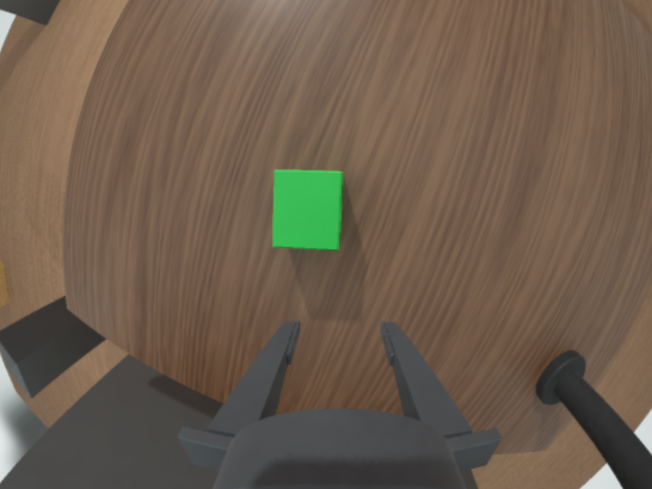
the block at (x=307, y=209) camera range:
197 mm
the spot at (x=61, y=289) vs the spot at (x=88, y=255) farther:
The spot at (x=61, y=289)
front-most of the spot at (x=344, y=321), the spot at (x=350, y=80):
The spot at (x=350, y=80)
